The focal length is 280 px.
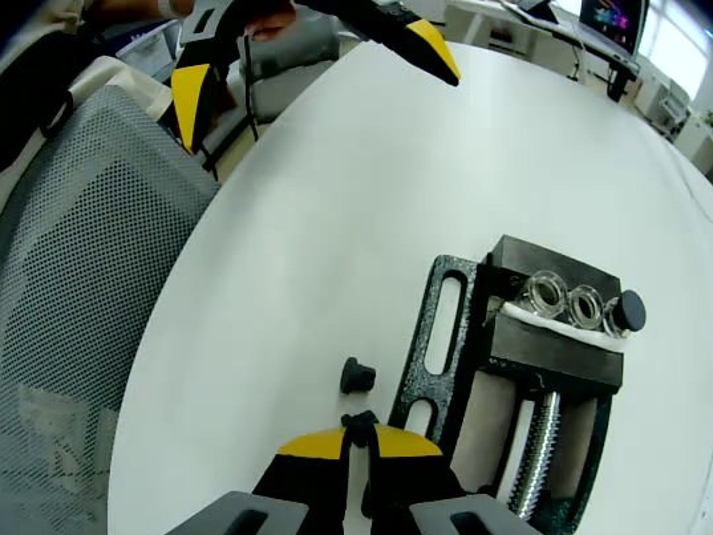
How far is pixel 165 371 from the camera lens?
144 mm

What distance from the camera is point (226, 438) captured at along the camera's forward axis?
0.122m

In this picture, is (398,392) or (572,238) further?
(572,238)

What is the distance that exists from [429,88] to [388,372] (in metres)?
0.305

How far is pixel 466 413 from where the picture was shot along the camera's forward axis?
0.325ft

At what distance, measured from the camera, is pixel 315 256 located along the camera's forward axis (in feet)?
0.563

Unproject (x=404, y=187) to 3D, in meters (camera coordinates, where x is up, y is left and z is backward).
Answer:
(0.057, -0.034, -0.194)

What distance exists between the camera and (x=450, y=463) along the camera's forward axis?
90 mm

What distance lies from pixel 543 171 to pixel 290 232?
0.712 ft

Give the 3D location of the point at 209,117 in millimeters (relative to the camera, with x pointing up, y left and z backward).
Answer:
(74, 70, -108)

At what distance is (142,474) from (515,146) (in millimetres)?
398

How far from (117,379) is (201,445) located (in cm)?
13.7

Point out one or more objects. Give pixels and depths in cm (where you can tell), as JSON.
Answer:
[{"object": "grey mesh chair", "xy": [61, 291]}, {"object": "small black stopper", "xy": [359, 420], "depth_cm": 11.9}]

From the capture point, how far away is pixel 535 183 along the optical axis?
7.52 inches

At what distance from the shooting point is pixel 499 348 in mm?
95

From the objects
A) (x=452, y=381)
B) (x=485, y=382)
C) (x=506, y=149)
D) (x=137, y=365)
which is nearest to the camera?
(x=485, y=382)

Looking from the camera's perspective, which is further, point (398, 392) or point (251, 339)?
point (251, 339)

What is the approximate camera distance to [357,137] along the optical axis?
22.8 cm
